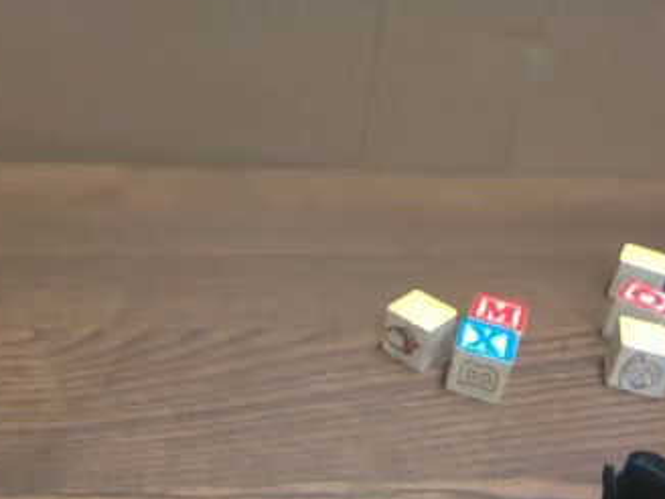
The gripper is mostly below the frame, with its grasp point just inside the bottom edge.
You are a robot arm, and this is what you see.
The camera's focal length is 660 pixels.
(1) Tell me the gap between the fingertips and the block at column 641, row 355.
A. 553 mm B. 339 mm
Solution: B. 339 mm
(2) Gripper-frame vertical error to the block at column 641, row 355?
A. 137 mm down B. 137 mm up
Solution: A. 137 mm down
